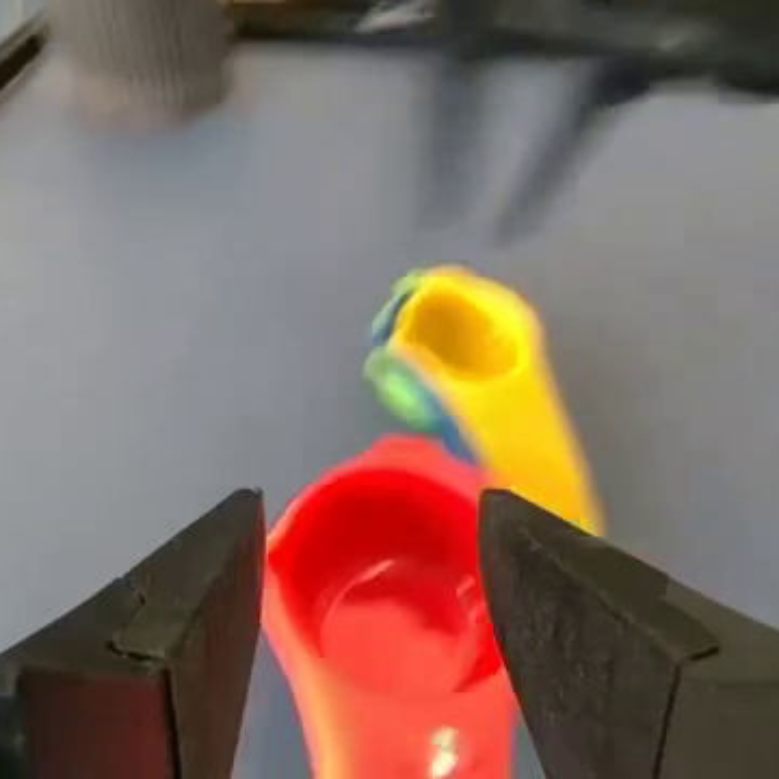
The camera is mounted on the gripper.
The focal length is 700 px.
Give the horizontal offset in the image from the fingertips to the red cup. [cm] 1.1 centimetres right
How far in front of the end effector tip, along its axis, is the red cup (cm)? 8.8 centimetres
As seen by the hand camera, should the hand move up or down to line up on the red cup? down
